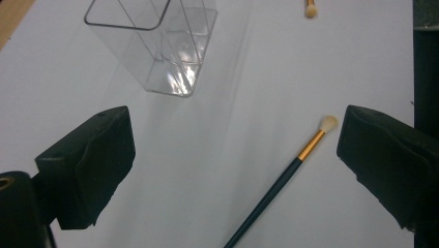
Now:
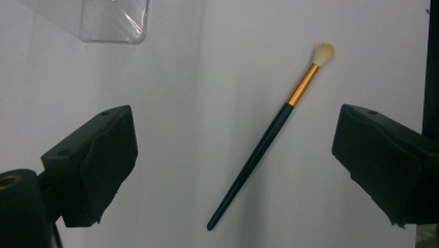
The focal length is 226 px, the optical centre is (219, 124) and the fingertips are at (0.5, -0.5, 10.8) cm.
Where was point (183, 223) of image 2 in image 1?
out of view
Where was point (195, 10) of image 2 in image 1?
[233, 79]
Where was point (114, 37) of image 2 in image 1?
[169, 91]
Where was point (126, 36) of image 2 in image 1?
[179, 91]
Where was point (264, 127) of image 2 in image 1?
[276, 175]
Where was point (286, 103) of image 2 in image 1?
[296, 158]
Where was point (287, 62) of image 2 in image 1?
[299, 126]
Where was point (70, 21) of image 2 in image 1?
[141, 75]
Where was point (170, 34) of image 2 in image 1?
[211, 94]
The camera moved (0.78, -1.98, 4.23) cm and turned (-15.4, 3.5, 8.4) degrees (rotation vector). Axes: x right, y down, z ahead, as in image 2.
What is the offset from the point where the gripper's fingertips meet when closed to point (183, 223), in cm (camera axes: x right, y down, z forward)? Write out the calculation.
In image 1: out of view, so can't triangulate
Estimated depth ≈ 17.5 cm
Right of the camera = (x - centre x) · depth / focal length = (183 - 219) · 17.5 / 226 = -2.8 cm
Down from the camera = (y - centre y) · depth / focal length = (223 - 124) · 17.5 / 226 = 7.7 cm
Offset = (right, down, depth) - fingertips = (-2.8, 7.7, 17.5) - (0.5, -0.5, 10.8) = (-3.3, 8.2, 6.7) cm
Would the fingertips close on that exact spot? no
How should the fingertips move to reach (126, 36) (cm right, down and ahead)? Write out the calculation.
In image 1: (179, 91)
Lens distortion: small
Without the rotation = (179, 91) rotated by (15.4, -3.5, -8.4) degrees = (151, 32)
Disparity in x = 151 - 126 = 25 px
Pixels from centre = 151 - 219 = -68 px
Depth = (focal length · move right - pixels from centre · move ahead) / disparity = (226 · 0.78 - (-68) · 4.23) / 25 = (176.28 - (-287.64)) / 25 = 463.92 / 25 = 18.6 cm
Right of the camera = (x - centre x) · depth / focal length = (126 - 219) · 18.6 / 226 = -7.7 cm
Down from the camera = (y - centre y) · depth / focal length = (36 - 124) · 18.6 / 226 = -7.2 cm
Offset = (right, down, depth) - fingertips = (-7.7, -7.2, 18.6) - (0.5, -0.5, 10.8) = (-8.2, -6.7, 7.8) cm
Would the fingertips close on that exact spot? no
